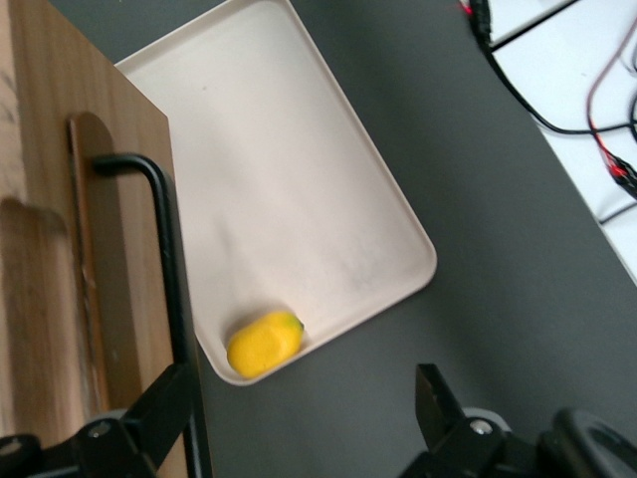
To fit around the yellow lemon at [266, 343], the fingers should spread 4.9 cm.
